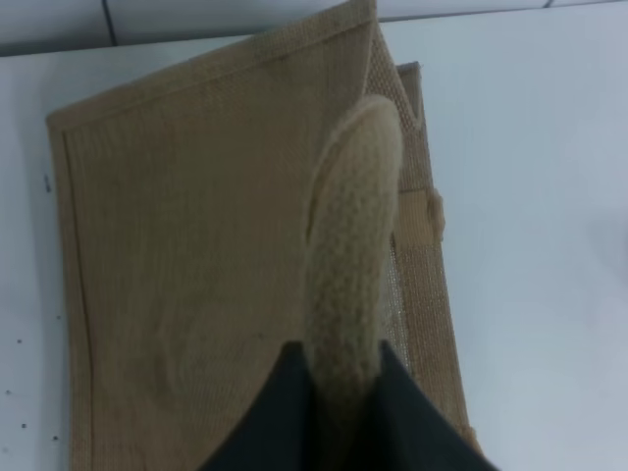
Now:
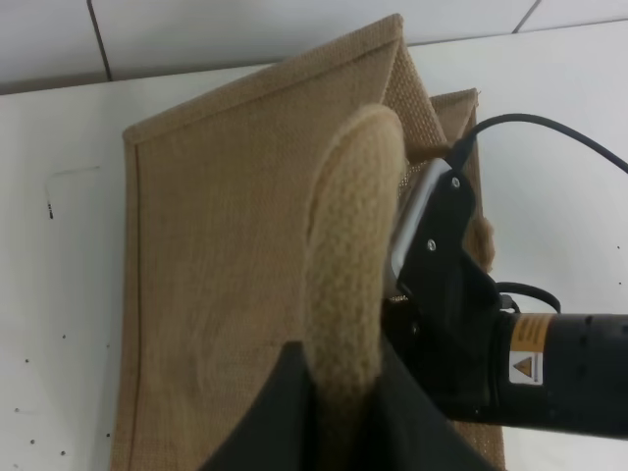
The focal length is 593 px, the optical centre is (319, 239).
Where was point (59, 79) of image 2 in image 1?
[55, 47]
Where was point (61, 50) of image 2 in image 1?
[56, 16]
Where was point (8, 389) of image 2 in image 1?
out of view
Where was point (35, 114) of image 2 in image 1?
[29, 83]
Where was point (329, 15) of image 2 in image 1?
out of view
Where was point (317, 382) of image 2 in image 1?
on the gripper
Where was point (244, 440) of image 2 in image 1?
on the gripper
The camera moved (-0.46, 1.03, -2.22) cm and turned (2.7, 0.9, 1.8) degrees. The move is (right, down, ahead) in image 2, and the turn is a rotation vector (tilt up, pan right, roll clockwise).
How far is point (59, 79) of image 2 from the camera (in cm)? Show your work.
Same point in image 1: (55, 47)
Lens distortion: small
With the camera's turn undone = (55, 47) rotated by (-2.7, -0.9, -1.8) degrees = (42, 85)
Disparity in x = 42 − 59 = -17 px
Pixels from centre = 42 − 319 = -277 px
Depth = (focal length × move right − pixels from centre × move ahead) ÷ disparity = (593 × (-0.46) − (-277) × (-2.22)) ÷ (-17) = (-272.78 − 614.94) ÷ (-17) = -887.72 ÷ (-17) = 52.2 cm
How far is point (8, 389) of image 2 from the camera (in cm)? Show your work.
Same point in image 1: out of view, so can't triangulate
Depth by eye ≈ 44.5 cm
